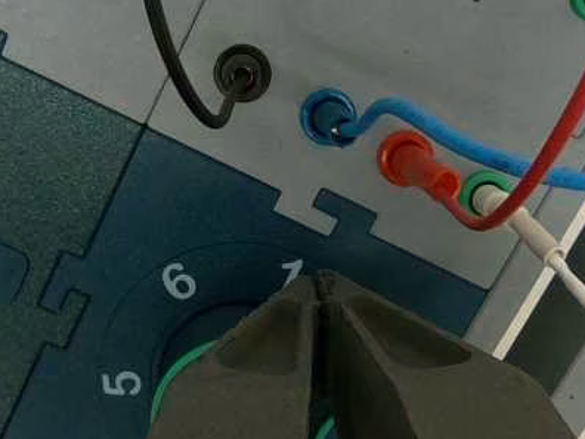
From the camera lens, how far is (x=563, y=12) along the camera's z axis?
5.96 inches

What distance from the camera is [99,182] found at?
15.3 centimetres

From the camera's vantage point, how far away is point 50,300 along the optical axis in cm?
15.9

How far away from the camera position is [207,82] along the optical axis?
14.8 centimetres

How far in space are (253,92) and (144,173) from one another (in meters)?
0.033

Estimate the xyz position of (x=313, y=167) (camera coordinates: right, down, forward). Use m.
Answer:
(0.005, -0.013, 0.156)

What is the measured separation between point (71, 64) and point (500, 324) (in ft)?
0.423

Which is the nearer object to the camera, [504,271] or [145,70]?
[145,70]

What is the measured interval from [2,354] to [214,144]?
3.06 inches

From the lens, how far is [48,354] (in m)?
0.163

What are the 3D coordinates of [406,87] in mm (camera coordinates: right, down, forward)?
(28, -32, 153)

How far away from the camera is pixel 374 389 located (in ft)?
0.301

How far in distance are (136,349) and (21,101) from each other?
0.069m

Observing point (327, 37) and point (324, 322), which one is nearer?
point (324, 322)

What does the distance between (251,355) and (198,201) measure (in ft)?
0.228

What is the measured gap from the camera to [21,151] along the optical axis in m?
0.149

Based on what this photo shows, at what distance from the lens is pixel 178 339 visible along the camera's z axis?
0.165 metres

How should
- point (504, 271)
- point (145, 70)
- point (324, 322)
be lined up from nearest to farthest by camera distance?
1. point (324, 322)
2. point (145, 70)
3. point (504, 271)

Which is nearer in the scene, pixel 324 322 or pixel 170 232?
pixel 324 322

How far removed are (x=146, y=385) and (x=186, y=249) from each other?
3.9 cm

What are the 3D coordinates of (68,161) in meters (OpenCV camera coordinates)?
(-0.054, -0.014, 0.150)

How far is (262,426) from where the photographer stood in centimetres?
7.5

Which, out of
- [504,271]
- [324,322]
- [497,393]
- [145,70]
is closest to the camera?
[497,393]
